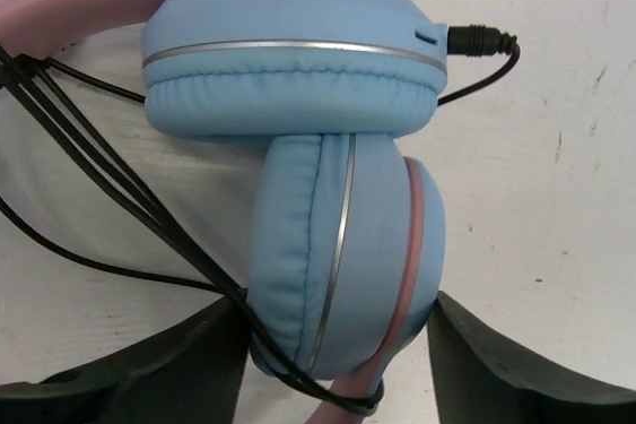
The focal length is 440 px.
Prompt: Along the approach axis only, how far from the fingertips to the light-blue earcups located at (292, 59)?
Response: approx. 0.6 in

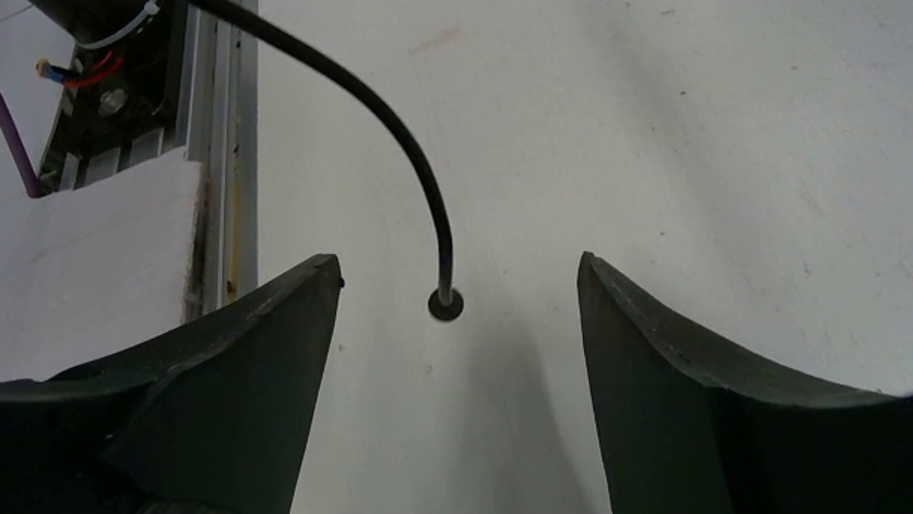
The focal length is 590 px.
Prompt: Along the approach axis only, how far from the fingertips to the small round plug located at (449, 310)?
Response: approx. 1.0 in

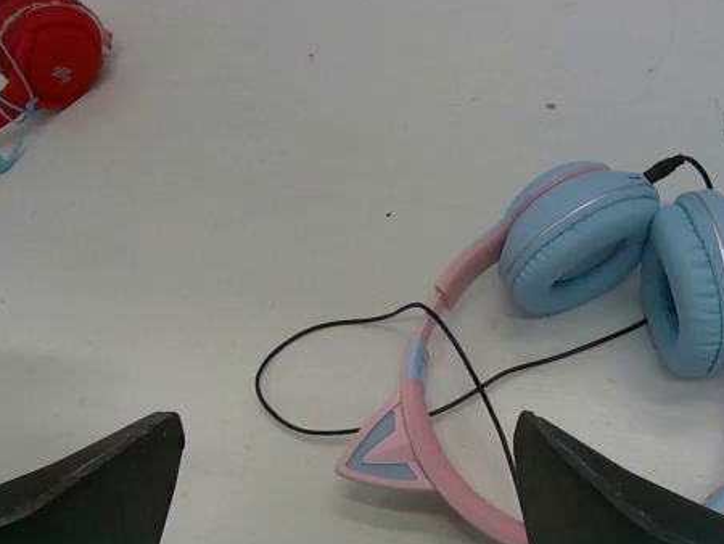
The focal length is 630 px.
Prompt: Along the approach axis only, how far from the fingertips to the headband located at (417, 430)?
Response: approx. 3.6 in

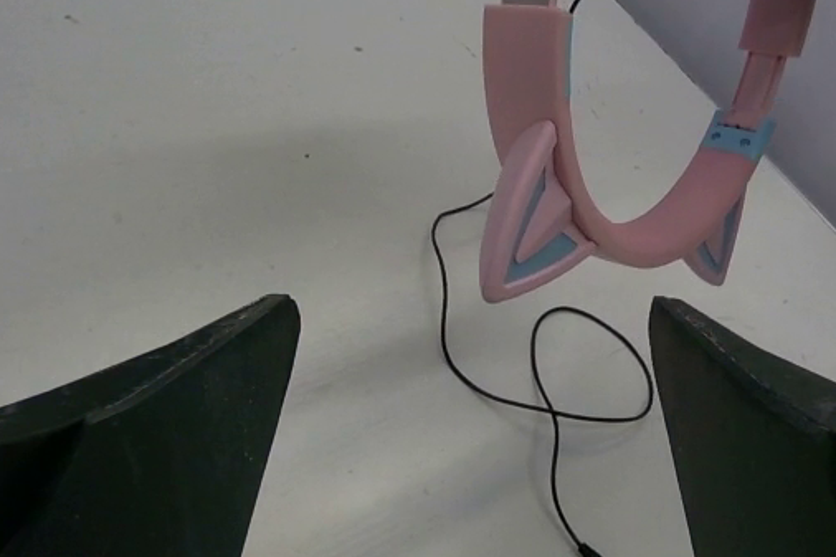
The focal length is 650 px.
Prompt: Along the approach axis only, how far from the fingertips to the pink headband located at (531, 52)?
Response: approx. 2.8 in

